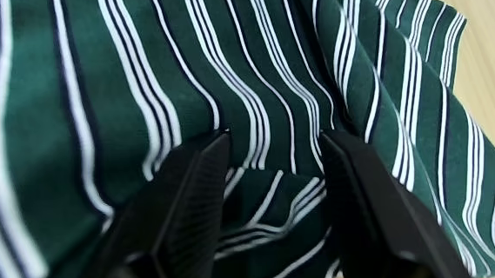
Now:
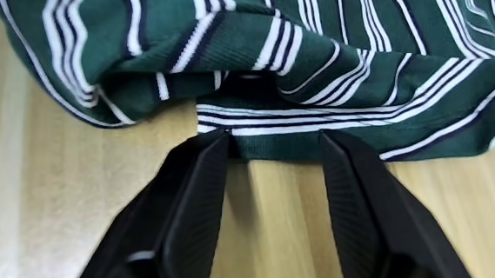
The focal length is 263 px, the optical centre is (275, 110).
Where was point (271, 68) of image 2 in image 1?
moved
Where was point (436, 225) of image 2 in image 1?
on the gripper
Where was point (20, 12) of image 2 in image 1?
out of view
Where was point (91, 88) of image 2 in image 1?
out of view
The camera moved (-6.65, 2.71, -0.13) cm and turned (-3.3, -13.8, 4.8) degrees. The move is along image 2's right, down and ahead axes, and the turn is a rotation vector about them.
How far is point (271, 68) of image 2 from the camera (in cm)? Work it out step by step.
In image 1: it moved, so can't triangulate
Depth by eye ≈ 9.1 cm
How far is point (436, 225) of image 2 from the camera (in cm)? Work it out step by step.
In image 1: it moves with the camera, so can't triangulate
Depth by eye ≈ 5.9 cm
